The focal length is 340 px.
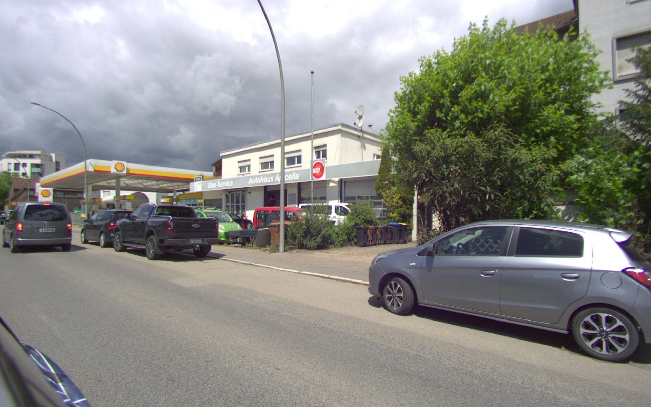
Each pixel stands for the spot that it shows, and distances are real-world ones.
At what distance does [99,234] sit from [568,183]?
1695cm

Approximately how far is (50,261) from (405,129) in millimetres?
11448

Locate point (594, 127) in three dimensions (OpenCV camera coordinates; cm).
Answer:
(689, -183, 850)

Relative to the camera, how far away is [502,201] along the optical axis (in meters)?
7.80

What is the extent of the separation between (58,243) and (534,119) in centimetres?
1529

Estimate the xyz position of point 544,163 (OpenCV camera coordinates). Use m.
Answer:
(4.74, -0.79, 7.16)

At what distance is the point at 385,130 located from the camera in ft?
34.3

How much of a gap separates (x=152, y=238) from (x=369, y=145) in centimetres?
1861

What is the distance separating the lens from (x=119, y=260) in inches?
429

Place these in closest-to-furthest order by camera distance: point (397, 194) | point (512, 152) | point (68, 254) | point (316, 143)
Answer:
point (512, 152), point (68, 254), point (397, 194), point (316, 143)

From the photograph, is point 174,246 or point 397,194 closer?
point 174,246

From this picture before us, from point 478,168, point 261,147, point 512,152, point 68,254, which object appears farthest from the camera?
point 261,147

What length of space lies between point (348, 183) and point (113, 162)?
23.5 metres

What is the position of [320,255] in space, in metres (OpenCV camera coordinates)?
(0.00, 1.87, 12.19)

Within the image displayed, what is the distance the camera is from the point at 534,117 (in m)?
8.45

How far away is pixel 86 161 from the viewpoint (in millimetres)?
30037

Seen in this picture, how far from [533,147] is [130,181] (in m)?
44.4

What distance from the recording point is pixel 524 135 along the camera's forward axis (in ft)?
27.4

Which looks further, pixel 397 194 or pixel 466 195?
pixel 397 194

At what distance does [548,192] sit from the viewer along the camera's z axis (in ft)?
27.7

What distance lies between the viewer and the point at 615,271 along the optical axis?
3549 millimetres

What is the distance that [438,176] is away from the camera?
8.57 m

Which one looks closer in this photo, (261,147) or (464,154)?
(464,154)
